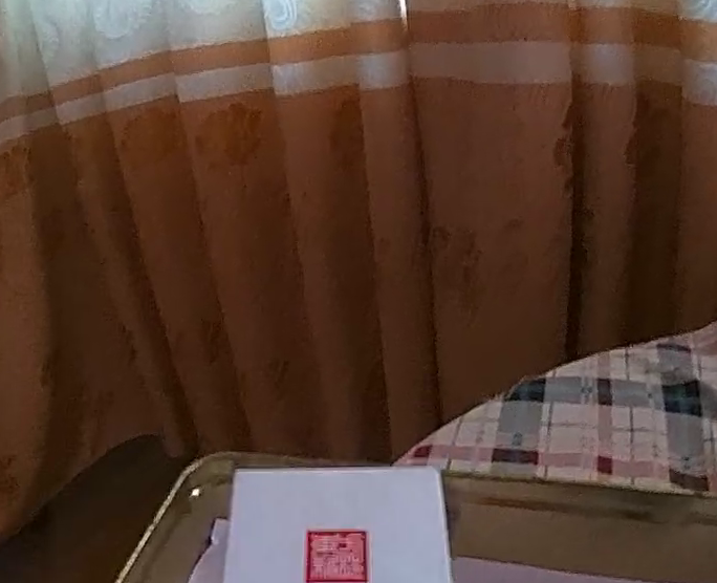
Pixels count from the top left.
(1) The point at x=464, y=29 to the point at x=195, y=447, how far (millimetres)? No need to be exact. Just the number.
Solution: 887
(2) Guess how far the point at x=195, y=447 is from the lens. Give it in millimetres. No need to be exact. Just the number.
Solution: 1119
(3) Is the gap between the camera and the point at x=397, y=326 smaller than 2000 mm? Answer yes or no.
Solution: yes
(4) Is the gap between the camera and the point at x=464, y=29 smaller than 900 mm? Answer yes or no.
Solution: yes
(5) distance camera the point at x=497, y=539
Give it in millimetres. No need to be exact. Just the number.
Solution: 199
(6) What's the z-distance of the point at x=428, y=326 from the camera (millimetres)? No need to be exact. Just the number.
Solution: 675
